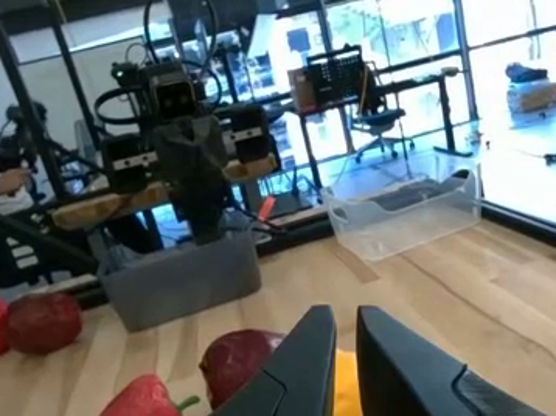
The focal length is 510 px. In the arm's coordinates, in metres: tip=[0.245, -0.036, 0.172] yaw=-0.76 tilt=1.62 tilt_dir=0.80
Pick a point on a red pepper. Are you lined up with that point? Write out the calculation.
Red pepper: pixel (142, 412)
Spot straight below the gripper: below the image
Error right in the image: about -0.156 m
Error up in the image: about 0.197 m
Image right, in the arm's axes = (cos(yaw), sin(yaw)) = (cos(-0.76), sin(-0.76)) = (0.725, -0.689)
Image up, in the arm's axes = (-sin(yaw), cos(yaw)) = (0.689, 0.725)
Move = error right * image right + error up * image up = -0.156 * (0.725, -0.689) + 0.197 * (0.689, 0.725) = (0.023, 0.250) m
Target = tip + move = (0.245, -0.036) + (0.023, 0.250) = (0.268, 0.214) m
Distance to move = sqrt(0.023^2 + 0.250^2) = 0.251 m
Lined up (within 0.02 m)? 0.251 >= 0.02, so no
